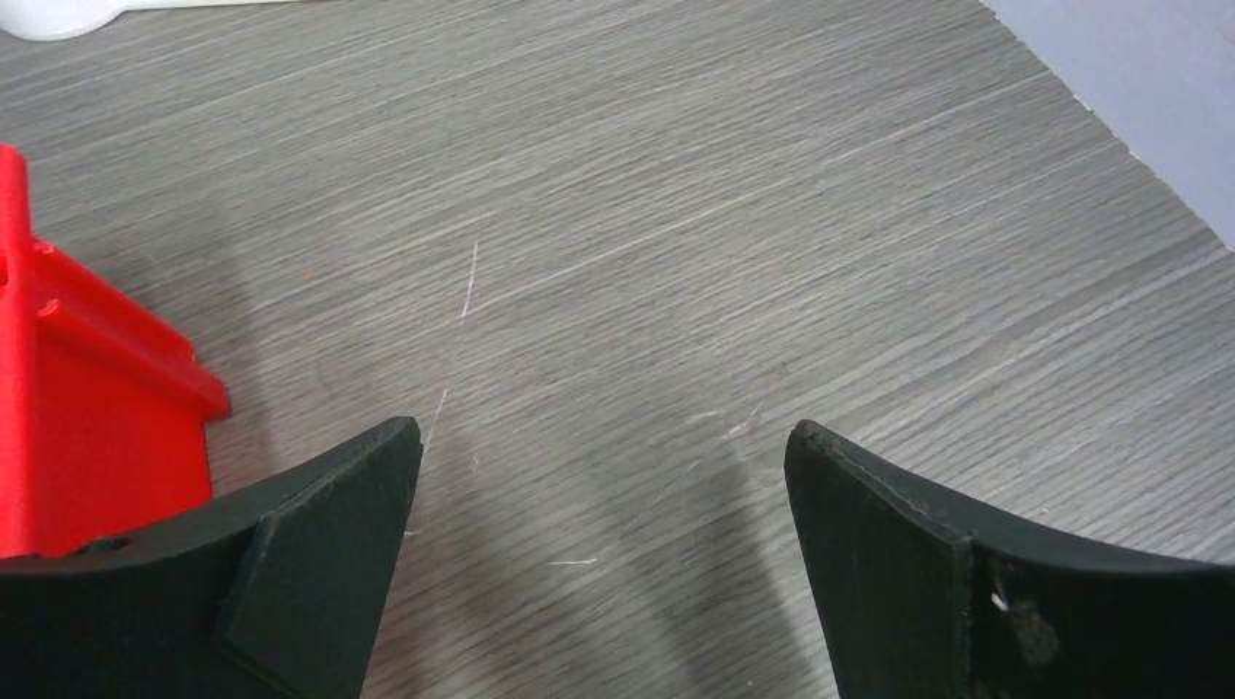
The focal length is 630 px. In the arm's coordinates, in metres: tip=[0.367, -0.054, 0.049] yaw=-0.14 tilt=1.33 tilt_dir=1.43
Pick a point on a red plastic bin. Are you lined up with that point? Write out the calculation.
Red plastic bin: pixel (109, 393)
Where the gripper would land if it went straight down: (601, 474)
Gap right in the picture: about -0.109 m
Gap up in the picture: about 0.005 m
Picture right, in the arm's axes = (cos(yaw), sin(yaw)) = (cos(-0.14), sin(-0.14)) = (0.990, -0.140)
Picture up, in the arm's axes = (-sin(yaw), cos(yaw)) = (0.140, 0.990)
Move = gap right * picture right + gap up * picture up = -0.109 * (0.990, -0.140) + 0.005 * (0.140, 0.990) = (-0.107, 0.020) m
New position = tip + move = (0.367, -0.054) + (-0.107, 0.020) = (0.260, -0.034) m
Distance to move = sqrt((-0.107)^2 + 0.020^2) = 0.109 m
Lined up (within 0.02 m)? 0.109 >= 0.02, so no
